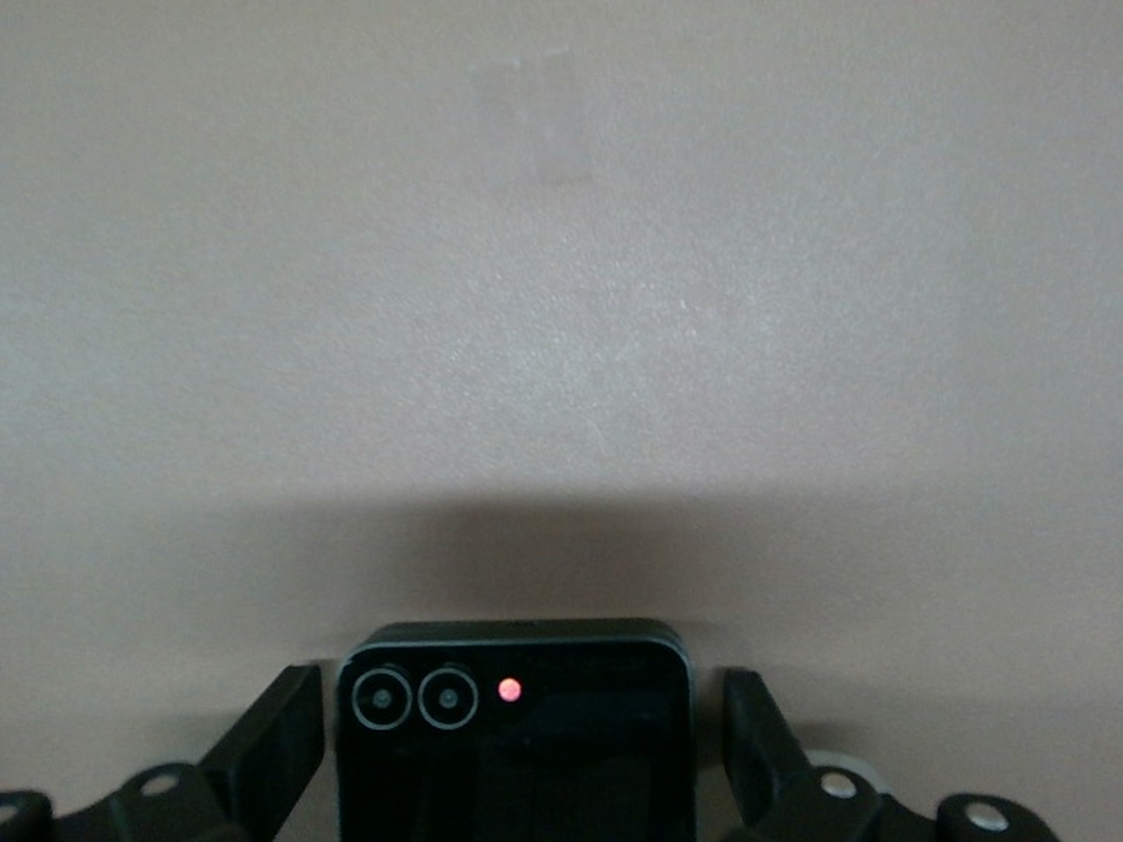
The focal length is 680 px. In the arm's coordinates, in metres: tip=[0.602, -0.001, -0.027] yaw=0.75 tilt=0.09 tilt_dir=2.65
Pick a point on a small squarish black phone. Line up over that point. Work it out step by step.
Small squarish black phone: at (518, 735)
Spot straight below the gripper: (524, 685)
Error right in the image ≈ 0.001 m
Error up in the image ≈ 0.001 m
Image right, in the arm's axes = (cos(yaw), sin(yaw)) = (cos(0.75), sin(0.75)) = (0.732, 0.682)
Image up, in the arm's axes = (-sin(yaw), cos(yaw)) = (-0.682, 0.732)
Move = error right · image right + error up · image up = 0.001 · (0.732, 0.682) + 0.001 · (-0.682, 0.732) = (0.000, 0.001) m
New position = tip + move = (0.602, -0.001) + (0.000, 0.001) = (0.602, 0.000) m
Distance to move = √(0.000² + 0.001²) = 0.001 m
Lined up before the move (within 0.02 m)? 0.001 < 0.02, so yes
